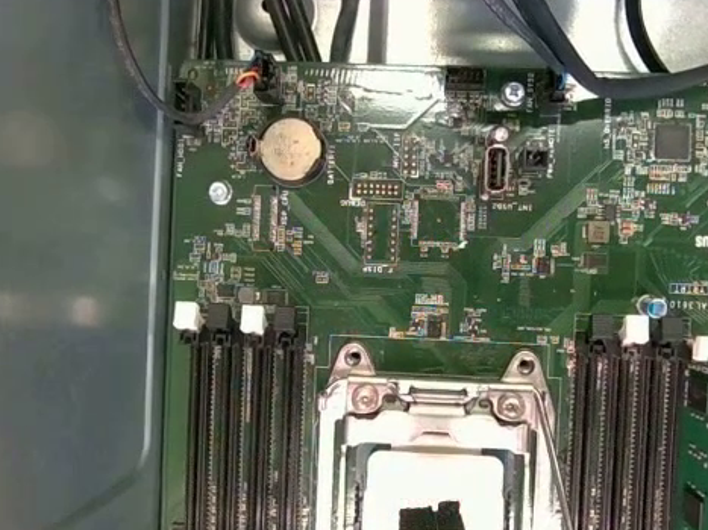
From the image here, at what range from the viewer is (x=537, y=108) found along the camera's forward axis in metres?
0.19

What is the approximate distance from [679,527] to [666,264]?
0.270 ft

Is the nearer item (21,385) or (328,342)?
(21,385)

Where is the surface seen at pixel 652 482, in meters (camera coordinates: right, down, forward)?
(0.094, 0.069, 0.181)

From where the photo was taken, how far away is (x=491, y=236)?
0.631ft

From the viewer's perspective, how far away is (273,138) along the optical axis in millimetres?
196

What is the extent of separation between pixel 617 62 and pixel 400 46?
75 millimetres

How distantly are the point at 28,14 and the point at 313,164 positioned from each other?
0.09 metres

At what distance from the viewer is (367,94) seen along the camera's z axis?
198 mm

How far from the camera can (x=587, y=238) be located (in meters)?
0.19

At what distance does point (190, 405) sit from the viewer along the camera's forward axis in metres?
0.20

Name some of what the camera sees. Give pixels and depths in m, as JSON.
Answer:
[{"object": "cpu cover", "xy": [431, 424], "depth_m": 0.186}]

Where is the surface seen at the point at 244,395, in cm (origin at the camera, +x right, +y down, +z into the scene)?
(-3.5, 4.3, 19.7)

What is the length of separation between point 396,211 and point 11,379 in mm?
116

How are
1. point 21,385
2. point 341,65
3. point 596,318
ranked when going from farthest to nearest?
1. point 341,65
2. point 596,318
3. point 21,385

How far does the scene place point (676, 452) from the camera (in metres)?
0.18

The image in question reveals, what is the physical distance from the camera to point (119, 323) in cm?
17.8

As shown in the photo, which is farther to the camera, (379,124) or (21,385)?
(379,124)
